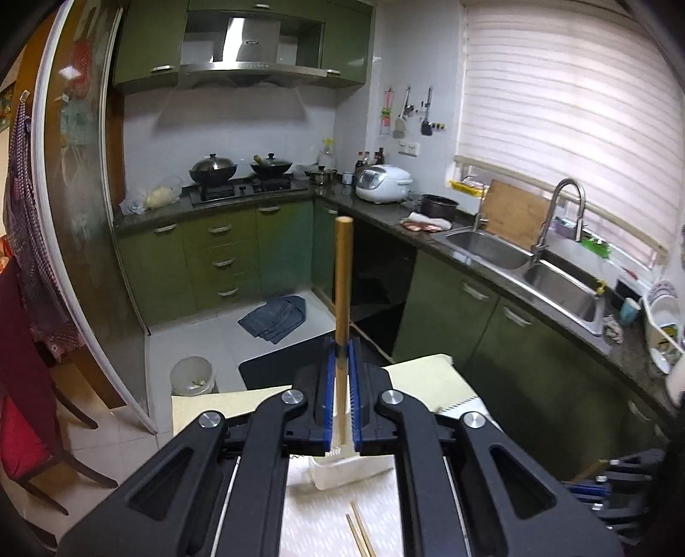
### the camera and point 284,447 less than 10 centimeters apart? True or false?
True.

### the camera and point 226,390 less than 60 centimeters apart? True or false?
False.

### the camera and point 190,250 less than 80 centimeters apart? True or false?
False.

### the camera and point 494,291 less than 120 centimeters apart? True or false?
True.

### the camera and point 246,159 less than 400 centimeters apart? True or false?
True.

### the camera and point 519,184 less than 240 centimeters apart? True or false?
True.

